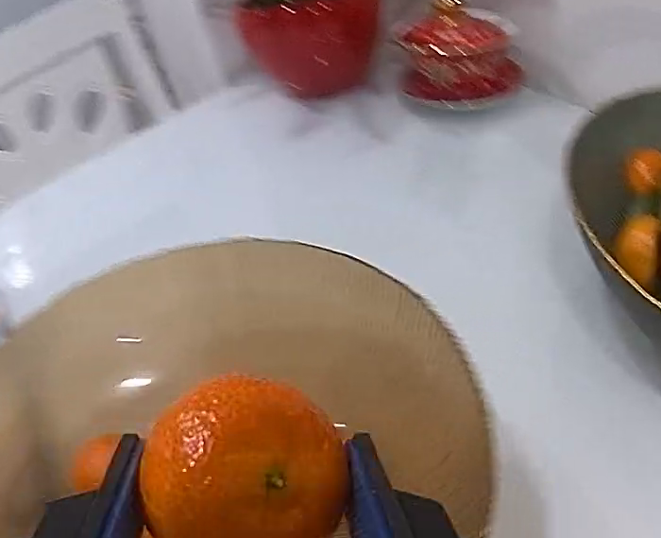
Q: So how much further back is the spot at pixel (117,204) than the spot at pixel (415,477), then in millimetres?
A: 289 millimetres.
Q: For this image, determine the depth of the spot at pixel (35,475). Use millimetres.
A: 278 millimetres.
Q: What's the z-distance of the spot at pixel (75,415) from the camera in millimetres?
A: 298 millimetres.
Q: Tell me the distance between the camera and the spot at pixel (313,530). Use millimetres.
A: 99 millimetres.
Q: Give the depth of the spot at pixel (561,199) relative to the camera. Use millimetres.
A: 403 millimetres.
